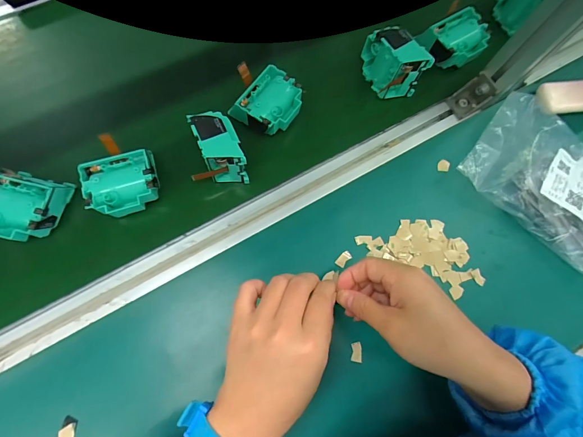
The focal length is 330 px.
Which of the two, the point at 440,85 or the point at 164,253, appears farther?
the point at 440,85

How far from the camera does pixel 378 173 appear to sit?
16.53 inches

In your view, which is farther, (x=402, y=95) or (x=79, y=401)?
(x=402, y=95)

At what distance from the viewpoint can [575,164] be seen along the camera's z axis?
39.4 cm

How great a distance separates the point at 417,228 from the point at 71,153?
0.45 m

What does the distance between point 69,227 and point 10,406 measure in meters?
0.19

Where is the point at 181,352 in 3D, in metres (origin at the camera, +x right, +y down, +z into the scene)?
(-0.123, 0.150, 0.369)

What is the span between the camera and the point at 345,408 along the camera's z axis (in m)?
0.35

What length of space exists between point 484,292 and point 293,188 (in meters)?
0.26

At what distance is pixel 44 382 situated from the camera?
0.34 meters

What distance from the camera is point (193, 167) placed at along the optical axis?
16.47 inches

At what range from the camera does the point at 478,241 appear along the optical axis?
401 mm

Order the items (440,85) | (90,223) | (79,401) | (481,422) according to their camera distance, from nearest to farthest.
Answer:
(481,422)
(79,401)
(90,223)
(440,85)

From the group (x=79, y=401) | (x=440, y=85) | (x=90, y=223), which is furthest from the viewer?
(x=440, y=85)

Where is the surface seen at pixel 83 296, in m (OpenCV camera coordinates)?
(-0.230, 0.087, 0.366)

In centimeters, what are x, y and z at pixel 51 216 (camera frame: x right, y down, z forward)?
(-26.6, -0.2, 36.6)

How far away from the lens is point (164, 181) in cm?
41.4

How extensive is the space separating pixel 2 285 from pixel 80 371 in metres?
0.14

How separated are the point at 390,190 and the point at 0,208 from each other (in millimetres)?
441

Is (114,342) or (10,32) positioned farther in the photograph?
(10,32)

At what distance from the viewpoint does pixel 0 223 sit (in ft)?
1.15

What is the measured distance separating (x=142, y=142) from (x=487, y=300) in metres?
0.47

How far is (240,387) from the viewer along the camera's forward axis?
24.7 centimetres
